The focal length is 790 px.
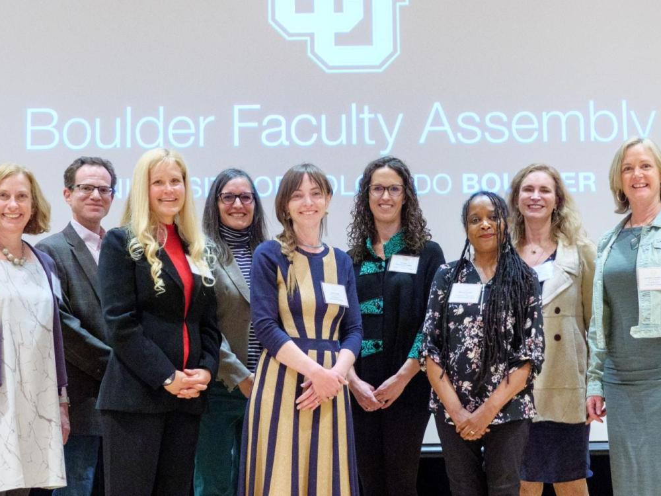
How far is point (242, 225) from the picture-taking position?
325 cm

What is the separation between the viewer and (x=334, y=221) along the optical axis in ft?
13.5

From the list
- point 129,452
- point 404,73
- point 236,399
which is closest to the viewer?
point 129,452

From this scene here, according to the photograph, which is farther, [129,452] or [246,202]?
[246,202]

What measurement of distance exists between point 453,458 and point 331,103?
2155 mm

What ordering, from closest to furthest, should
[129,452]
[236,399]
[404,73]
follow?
[129,452] → [236,399] → [404,73]

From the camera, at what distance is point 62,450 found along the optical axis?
2.73 metres

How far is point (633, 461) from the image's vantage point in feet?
8.68

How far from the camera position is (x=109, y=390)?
2476mm

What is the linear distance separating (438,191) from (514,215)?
2.77 feet

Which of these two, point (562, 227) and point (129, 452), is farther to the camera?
point (562, 227)

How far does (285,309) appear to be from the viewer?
268 centimetres

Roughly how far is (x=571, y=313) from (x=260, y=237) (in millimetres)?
1296

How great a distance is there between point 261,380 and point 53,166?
2.14 meters

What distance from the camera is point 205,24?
4.22m

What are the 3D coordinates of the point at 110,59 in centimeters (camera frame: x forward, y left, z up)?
(422, 116, 100)

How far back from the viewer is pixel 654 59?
408 centimetres

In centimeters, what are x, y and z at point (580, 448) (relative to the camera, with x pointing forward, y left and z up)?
(302, -97, -78)

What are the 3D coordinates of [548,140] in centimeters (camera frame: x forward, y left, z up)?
(408, -114, 56)

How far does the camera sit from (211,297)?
2.67m

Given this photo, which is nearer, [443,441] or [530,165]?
[443,441]

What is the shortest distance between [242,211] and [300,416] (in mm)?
986

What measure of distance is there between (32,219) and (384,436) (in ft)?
4.92
